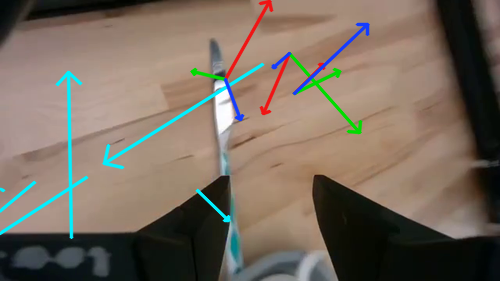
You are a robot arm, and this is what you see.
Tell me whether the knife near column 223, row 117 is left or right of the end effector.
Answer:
Left, no doubt.
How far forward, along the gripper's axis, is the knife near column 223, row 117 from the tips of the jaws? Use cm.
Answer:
The knife near column 223, row 117 is 13.8 centimeters ahead.
